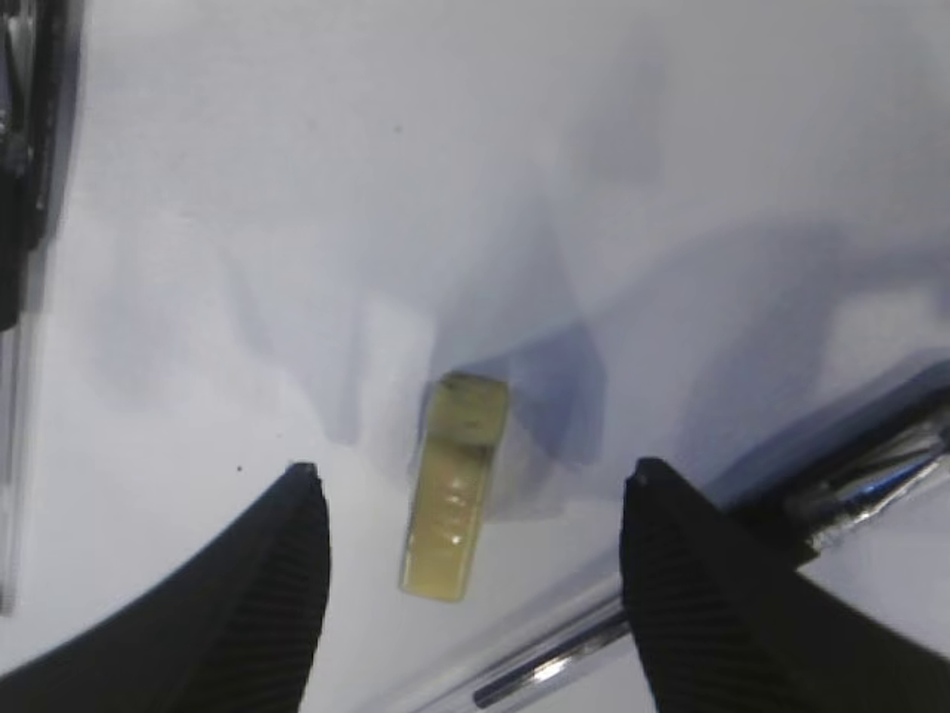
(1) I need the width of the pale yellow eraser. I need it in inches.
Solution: 0.4
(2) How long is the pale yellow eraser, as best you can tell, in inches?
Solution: 1.5
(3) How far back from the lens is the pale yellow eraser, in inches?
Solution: 4.6
